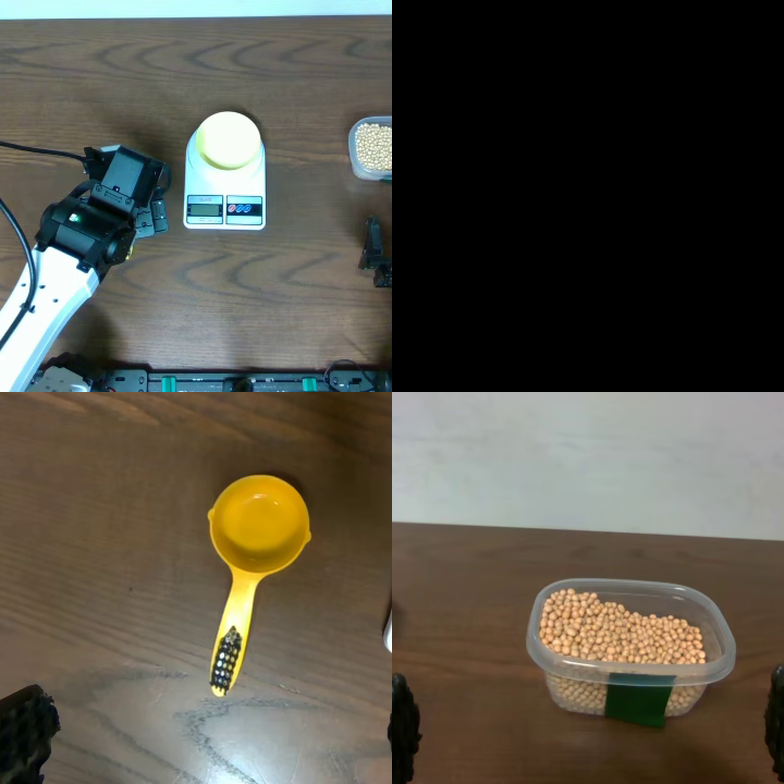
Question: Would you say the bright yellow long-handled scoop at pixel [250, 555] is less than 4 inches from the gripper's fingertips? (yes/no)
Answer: no

